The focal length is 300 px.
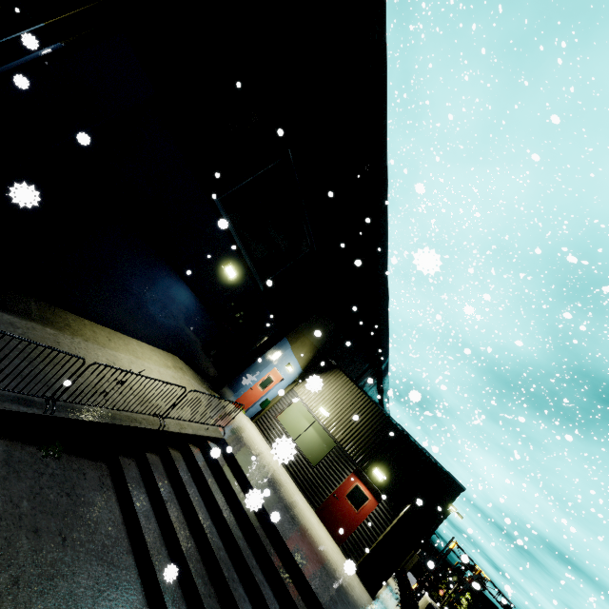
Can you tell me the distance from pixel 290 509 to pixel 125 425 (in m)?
6.00

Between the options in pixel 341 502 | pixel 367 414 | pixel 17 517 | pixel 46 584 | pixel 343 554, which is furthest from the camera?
pixel 367 414

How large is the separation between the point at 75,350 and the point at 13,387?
7.29 ft

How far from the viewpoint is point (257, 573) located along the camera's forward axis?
19.0 ft

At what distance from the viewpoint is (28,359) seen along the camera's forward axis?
17.1 feet

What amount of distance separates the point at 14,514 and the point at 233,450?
496 centimetres

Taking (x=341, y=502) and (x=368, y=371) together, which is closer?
(x=341, y=502)

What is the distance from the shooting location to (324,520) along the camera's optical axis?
12305mm

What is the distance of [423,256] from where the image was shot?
186cm

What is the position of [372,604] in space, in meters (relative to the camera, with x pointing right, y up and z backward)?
(2.21, -9.74, -9.88)

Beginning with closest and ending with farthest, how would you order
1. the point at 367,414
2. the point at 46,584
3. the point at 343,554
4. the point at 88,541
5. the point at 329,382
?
the point at 46,584, the point at 88,541, the point at 343,554, the point at 367,414, the point at 329,382

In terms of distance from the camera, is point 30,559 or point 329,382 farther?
point 329,382

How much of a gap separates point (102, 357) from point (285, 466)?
32.4ft

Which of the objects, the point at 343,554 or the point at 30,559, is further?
the point at 343,554

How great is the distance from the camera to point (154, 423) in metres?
6.45

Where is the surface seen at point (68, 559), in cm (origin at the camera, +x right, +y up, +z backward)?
(-305, -328, -393)

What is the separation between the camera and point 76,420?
5004 mm

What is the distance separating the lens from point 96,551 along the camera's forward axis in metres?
4.37

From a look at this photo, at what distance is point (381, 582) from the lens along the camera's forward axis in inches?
419

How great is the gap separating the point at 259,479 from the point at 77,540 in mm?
4910

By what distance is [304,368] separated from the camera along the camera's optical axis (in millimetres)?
15875

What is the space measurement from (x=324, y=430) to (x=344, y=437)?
1.00 meters

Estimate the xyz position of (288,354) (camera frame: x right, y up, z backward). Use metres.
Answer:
(-0.73, -2.33, -14.17)
